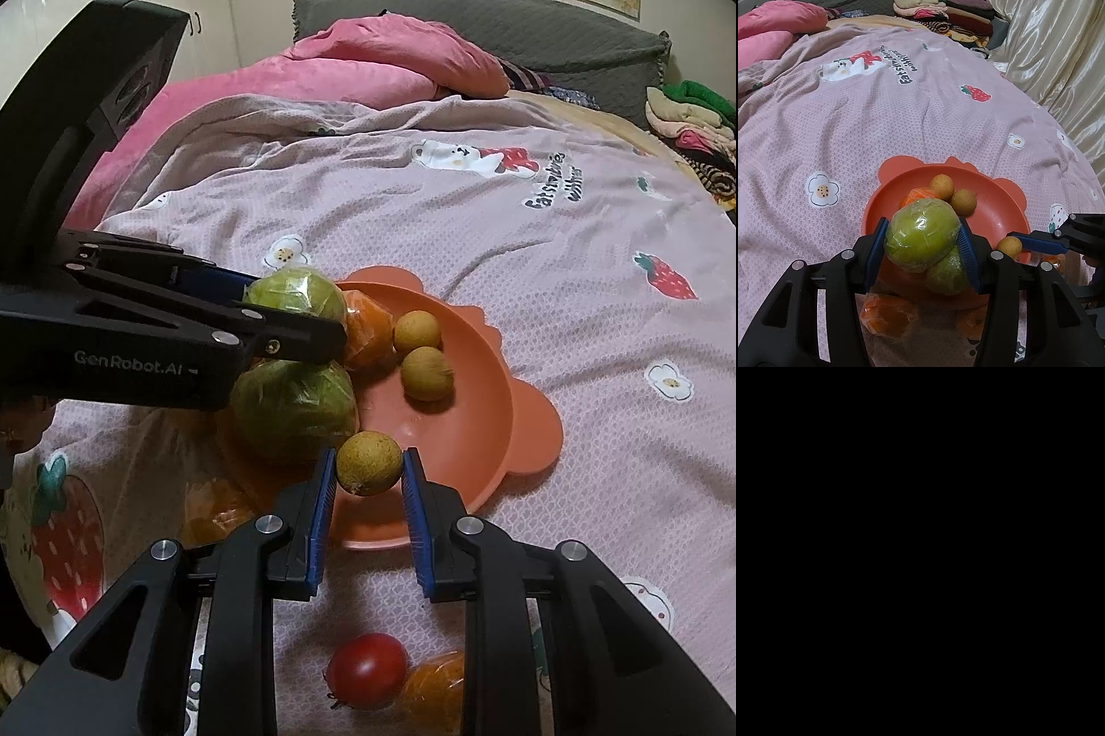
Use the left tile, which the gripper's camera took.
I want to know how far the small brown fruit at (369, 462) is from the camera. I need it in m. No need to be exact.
0.11 metres

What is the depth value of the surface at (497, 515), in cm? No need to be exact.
12 centimetres

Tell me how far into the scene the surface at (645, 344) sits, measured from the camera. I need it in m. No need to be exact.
0.16 metres

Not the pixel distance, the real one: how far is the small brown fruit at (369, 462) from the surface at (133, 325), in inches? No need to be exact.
3 inches

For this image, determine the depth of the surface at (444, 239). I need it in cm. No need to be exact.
23 centimetres

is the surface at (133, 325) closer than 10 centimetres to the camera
yes

